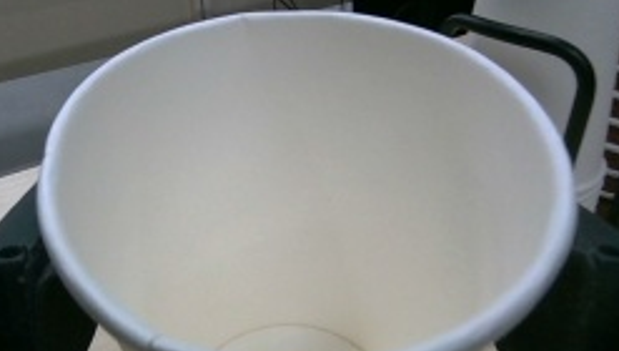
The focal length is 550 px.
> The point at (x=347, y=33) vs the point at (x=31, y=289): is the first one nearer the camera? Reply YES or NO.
NO
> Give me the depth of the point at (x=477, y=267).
8.4cm
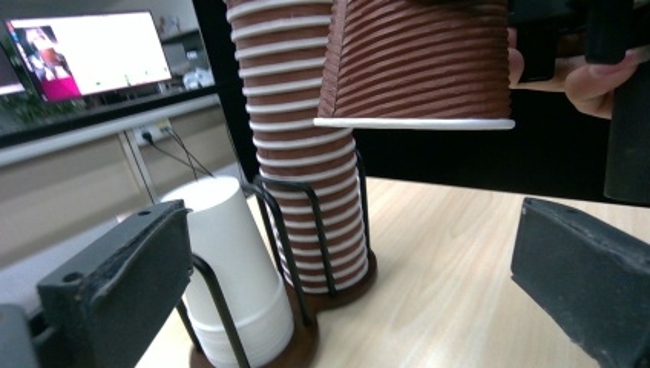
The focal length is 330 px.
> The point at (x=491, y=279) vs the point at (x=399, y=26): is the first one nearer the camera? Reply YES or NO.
NO
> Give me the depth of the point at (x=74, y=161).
130.3cm
